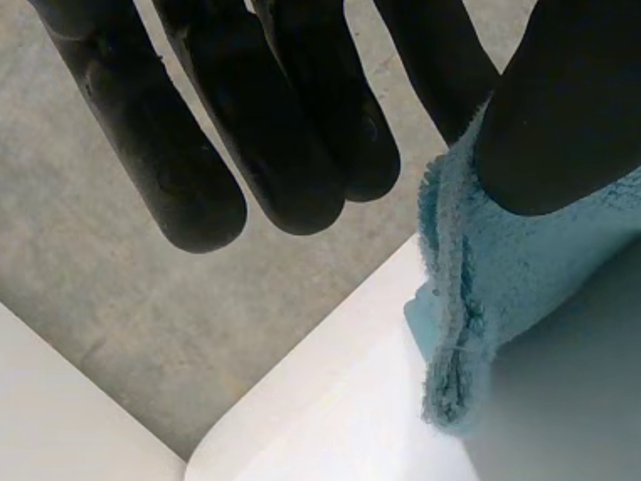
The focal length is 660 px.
Prompt: closer one? the spot at pixel (22,249) / the spot at pixel (54,431)
Response: spot at pixel (54,431)

Prompt: Looking at this photo, what's the depth of the spot at pixel (101,184)? In centimeters, please. Digits only.
Response: 62.7

Prompt: How far from the camera would you say the spot at pixel (332,303) is? In centimeters, please. Digits only.
Response: 66.3

Prompt: how far is the spot at pixel (98,406) from the spot at pixel (22,249) in real life
In centimeters, please. Digits only.
Response: 16.0

Prompt: Taking depth into account, what's the distance between the spot at pixel (54,431) and the spot at pixel (34,256)? In centimeters, please. Digits only.
Response: 17.5

Prompt: The spot at pixel (98,369) is how far from the camera? In centimeters, please. Digits only.
Response: 65.3

Prompt: how far is it the spot at pixel (332,303) to the spot at pixel (98,369)
In centimeters, please. Digits only.
Response: 23.3

Prompt: Depth reading at the spot at pixel (34,256)? In centimeters, please. Digits only.
Response: 63.1

